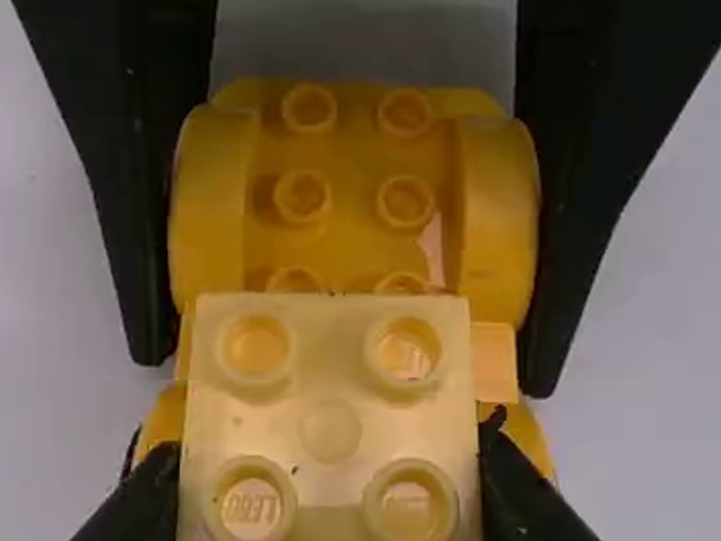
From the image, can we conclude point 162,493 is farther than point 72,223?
No

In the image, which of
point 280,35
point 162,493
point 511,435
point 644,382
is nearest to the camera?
point 162,493

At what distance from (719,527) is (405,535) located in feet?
0.26

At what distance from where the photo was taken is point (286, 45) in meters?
0.16

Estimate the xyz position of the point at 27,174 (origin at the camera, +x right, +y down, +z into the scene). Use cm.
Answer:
(-6.5, -1.9, 15.1)

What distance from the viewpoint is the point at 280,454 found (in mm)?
87

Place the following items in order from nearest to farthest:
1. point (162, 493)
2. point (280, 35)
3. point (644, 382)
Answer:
point (162, 493), point (644, 382), point (280, 35)

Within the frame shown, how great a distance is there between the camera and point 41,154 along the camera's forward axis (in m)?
0.15

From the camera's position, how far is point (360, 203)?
120 mm

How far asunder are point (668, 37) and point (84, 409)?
108mm

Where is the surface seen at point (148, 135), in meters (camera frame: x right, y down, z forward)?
(-0.030, -0.019, 0.109)

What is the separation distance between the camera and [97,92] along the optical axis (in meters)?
0.10

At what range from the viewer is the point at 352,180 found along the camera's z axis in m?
0.12

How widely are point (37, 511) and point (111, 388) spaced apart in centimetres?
2.2

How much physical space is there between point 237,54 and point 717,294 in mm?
105

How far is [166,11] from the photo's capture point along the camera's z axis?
0.11 m

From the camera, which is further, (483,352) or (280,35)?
(280,35)

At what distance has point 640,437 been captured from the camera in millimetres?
142

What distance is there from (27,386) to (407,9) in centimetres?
10.7

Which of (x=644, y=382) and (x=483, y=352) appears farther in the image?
(x=644, y=382)

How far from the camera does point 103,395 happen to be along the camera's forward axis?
138 mm

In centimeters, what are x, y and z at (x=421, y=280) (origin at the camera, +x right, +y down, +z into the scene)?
(0.9, 0.1, 11.8)
